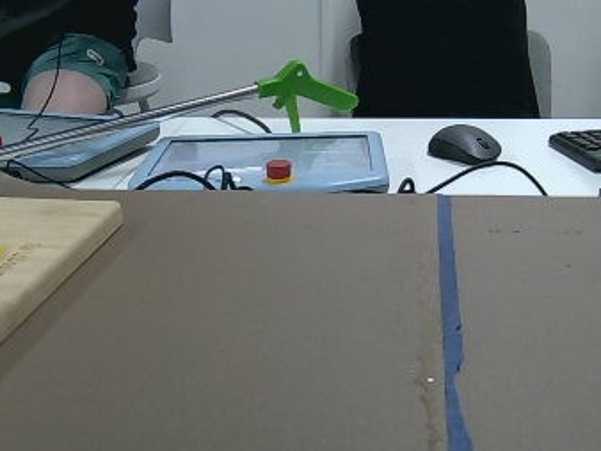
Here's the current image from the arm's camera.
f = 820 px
Q1. Checking: how far is the point at (509, 82) from the point at (32, 226)? Give it in inches. A rough figure will do. Format: JSON
A1. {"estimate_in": 43}

Q2. How much farther from the viewer is the point at (521, 48) than the point at (477, 329)? Give it in inches. A rough figure will do. Format: JSON
A2. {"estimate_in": 41}

Q3. Compared to the point at (312, 208), how much farther from the lens is the point at (509, 82)? Give it in inches. A rough figure will do. Format: JSON
A3. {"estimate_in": 33}

Q4. Along the viewing direction, how far away is the point at (205, 132)? Give it in inches. A rough figure will do. Format: JSON
A4. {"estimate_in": 47}

Q5. What's the distance to the point at (32, 226) from the camera position? Give it in inches. A rough figure will do. Format: JSON
A5. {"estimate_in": 22}

Q6. does the point at (349, 148) exceed 80 inches in distance from the camera
Format: JSON
A6. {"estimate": false}

